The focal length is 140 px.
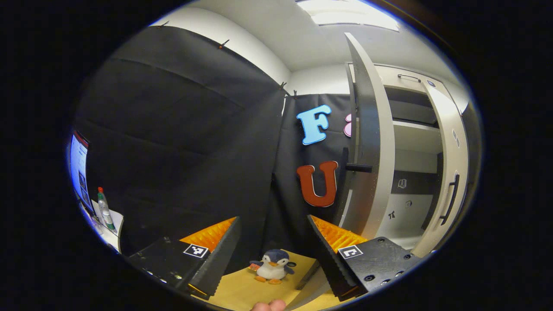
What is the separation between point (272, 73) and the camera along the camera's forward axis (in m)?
1.66

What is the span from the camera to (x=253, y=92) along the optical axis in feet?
2.75

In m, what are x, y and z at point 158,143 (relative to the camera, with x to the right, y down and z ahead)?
(-0.500, -0.068, 0.432)

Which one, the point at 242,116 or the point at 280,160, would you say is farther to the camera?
the point at 280,160

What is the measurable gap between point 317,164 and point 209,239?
0.91 m

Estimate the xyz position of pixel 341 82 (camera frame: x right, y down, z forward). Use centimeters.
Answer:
(89.8, -115.9, 146.4)

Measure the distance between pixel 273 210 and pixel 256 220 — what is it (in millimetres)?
142

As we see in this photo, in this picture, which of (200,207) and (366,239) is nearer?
(366,239)

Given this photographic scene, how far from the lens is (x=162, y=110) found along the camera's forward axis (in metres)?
0.42

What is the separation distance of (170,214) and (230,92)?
816 millimetres

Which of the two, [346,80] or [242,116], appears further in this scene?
[346,80]

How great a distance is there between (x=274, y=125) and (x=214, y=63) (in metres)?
0.67

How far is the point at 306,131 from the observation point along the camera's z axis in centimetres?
102.3

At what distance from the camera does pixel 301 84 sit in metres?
1.79

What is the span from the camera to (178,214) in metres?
0.49

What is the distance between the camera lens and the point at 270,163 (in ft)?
3.18

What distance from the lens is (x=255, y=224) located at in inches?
32.18

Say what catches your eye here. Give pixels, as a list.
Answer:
- toy penguin (272, 265)
- capped bottle (103, 209)
